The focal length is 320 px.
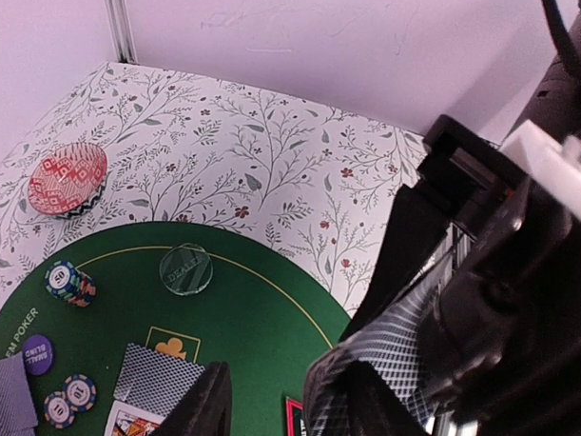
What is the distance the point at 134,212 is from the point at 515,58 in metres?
0.631

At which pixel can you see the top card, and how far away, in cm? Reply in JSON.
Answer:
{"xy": [405, 335], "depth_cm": 9.5}

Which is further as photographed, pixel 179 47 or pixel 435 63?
pixel 179 47

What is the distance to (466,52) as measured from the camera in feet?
1.428

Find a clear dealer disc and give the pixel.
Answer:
[185,268]

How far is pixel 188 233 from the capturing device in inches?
14.71

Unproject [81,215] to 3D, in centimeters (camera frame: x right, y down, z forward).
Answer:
(-27.7, -0.2, 36.9)

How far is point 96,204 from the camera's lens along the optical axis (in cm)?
38.3

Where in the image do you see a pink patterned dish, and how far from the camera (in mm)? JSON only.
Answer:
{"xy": [67, 178], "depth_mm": 378}

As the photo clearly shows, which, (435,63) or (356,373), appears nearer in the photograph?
(356,373)

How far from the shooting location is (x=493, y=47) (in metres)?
0.407

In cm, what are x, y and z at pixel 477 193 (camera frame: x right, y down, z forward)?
(6.5, -0.8, 9.9)

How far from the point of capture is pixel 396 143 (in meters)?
0.508

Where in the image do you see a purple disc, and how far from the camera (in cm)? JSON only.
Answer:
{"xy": [36, 349], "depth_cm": 26.3}

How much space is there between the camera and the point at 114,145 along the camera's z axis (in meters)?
0.443

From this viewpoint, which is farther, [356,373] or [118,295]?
[118,295]

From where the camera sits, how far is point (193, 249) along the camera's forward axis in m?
0.356

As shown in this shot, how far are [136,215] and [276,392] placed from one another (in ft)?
0.881

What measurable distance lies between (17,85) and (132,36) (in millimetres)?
296

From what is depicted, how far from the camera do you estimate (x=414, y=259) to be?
4.25 inches

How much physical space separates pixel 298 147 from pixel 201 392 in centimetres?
43.1
